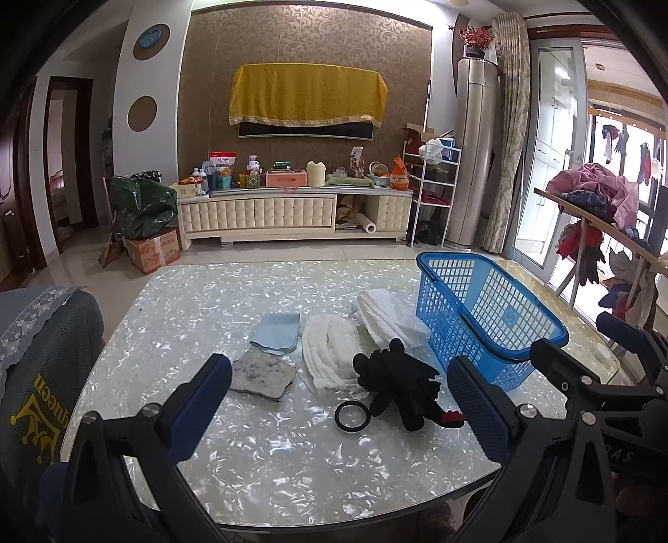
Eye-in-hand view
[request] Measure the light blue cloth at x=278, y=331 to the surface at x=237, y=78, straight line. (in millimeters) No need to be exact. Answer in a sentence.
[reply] They're about 1875 mm apart.
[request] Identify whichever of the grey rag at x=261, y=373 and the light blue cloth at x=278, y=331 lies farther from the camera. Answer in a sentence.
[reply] The light blue cloth is further.
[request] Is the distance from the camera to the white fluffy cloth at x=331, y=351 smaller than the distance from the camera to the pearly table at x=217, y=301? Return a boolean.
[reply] true
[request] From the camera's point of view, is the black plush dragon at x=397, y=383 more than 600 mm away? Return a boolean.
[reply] false
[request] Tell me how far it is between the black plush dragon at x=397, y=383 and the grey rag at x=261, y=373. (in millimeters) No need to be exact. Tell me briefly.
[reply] Approximately 189 mm.
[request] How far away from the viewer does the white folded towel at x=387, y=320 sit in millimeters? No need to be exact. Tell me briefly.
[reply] Estimated at 390 mm.
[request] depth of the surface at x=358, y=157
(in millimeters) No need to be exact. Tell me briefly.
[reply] Maybe 1643 mm.
